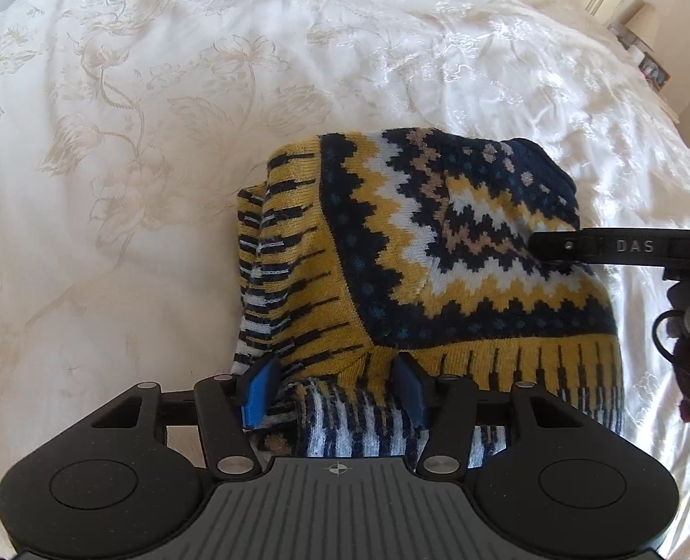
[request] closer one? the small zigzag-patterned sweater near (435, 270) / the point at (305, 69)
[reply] small zigzag-patterned sweater near (435, 270)
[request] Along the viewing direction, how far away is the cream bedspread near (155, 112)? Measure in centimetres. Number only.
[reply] 20.2
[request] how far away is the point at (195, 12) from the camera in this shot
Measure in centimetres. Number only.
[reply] 24.8
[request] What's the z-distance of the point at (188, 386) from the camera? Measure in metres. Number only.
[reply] 0.146
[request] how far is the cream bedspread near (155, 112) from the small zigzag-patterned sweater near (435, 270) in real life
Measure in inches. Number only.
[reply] 8.6
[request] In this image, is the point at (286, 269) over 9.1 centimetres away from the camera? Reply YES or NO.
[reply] YES
